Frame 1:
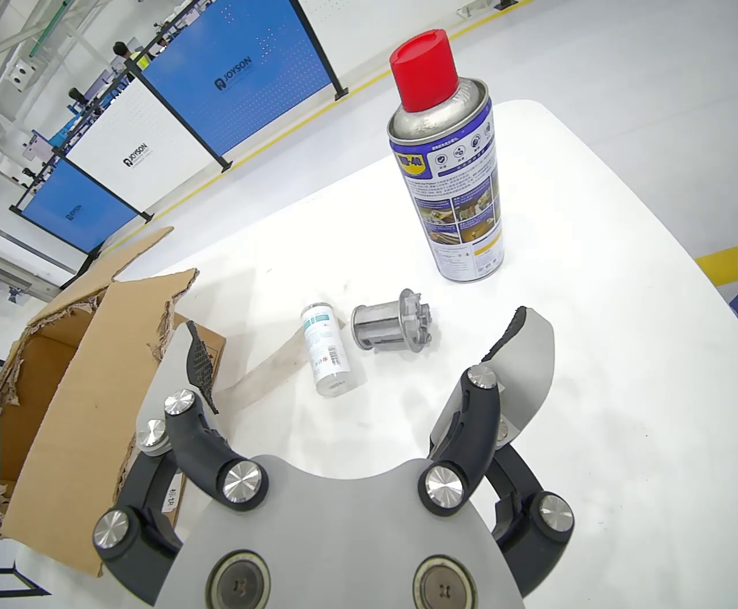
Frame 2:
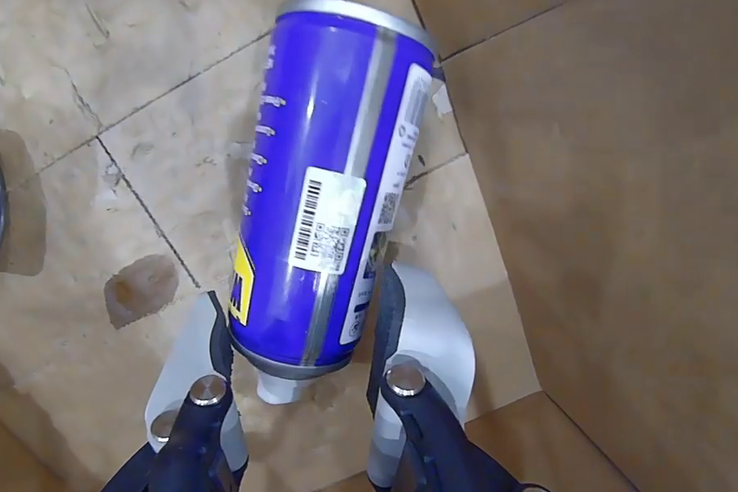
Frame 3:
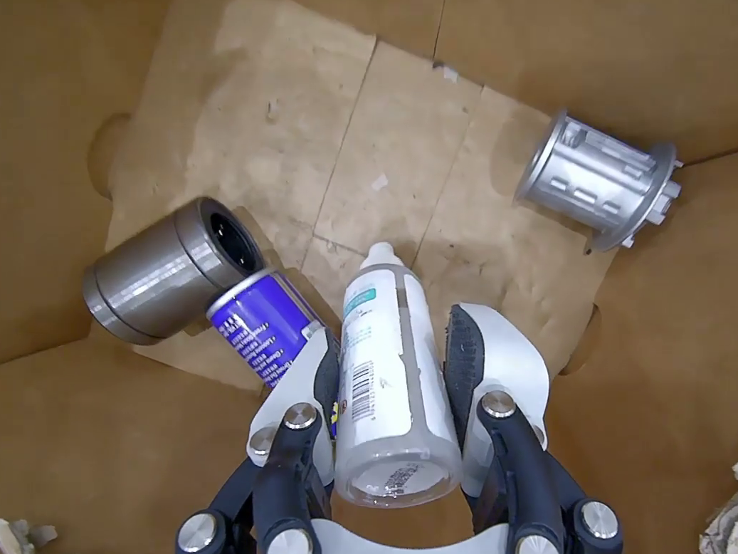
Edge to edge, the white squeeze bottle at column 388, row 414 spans 3.1 cm.
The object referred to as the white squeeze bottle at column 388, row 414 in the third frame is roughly 9.4 cm long.
